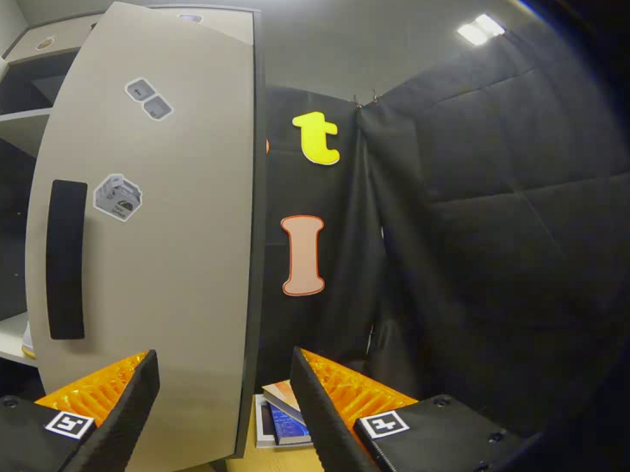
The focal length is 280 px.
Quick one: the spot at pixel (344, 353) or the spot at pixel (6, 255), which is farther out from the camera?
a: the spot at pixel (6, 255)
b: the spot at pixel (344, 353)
b: the spot at pixel (344, 353)

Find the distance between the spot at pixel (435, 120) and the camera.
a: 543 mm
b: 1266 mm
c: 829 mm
c: 829 mm

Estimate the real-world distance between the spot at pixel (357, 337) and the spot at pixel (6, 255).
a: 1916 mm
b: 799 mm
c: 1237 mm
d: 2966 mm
c: 1237 mm

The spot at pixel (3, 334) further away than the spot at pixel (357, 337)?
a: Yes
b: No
b: No

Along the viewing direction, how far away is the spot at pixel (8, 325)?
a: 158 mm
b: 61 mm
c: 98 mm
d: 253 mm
d: 253 mm

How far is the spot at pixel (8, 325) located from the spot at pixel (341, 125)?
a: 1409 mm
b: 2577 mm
a: 1409 mm

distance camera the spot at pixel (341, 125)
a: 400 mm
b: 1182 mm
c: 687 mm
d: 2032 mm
b: 1182 mm

